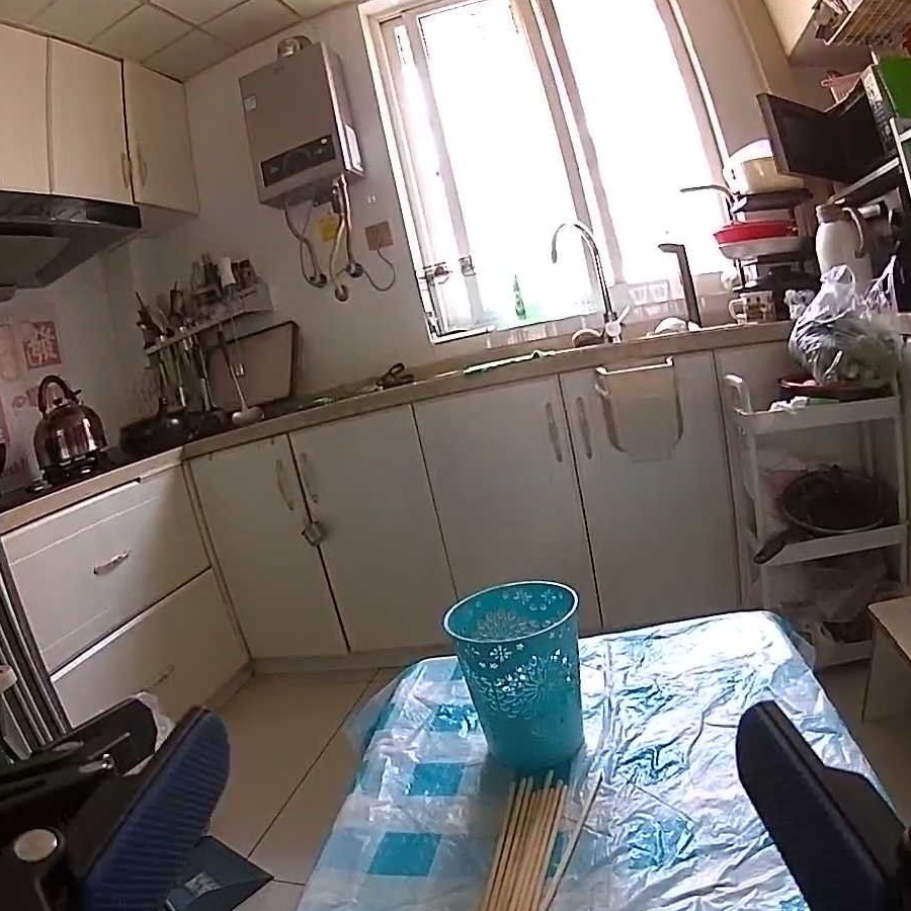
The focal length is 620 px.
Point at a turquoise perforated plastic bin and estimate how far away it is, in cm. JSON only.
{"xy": [524, 727], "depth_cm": 58.5}
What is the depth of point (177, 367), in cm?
206.9
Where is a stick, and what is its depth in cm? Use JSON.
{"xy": [553, 887], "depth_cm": 44.0}
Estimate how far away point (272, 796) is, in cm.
133.0
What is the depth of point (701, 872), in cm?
41.5
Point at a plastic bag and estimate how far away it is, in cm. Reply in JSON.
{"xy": [845, 338], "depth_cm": 103.2}
